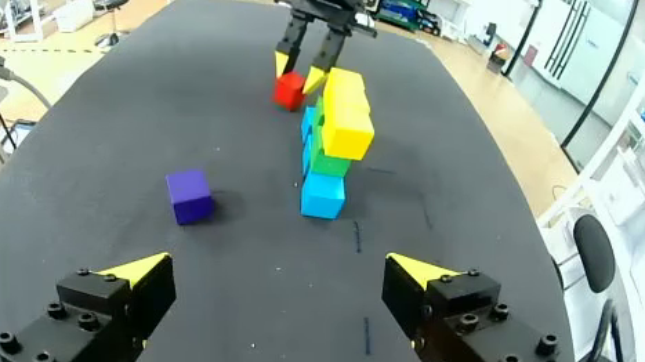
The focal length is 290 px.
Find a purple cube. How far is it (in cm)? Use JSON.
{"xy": [191, 194], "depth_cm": 20.9}
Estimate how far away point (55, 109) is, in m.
0.28
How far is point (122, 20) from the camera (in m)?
2.32
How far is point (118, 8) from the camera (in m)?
2.53
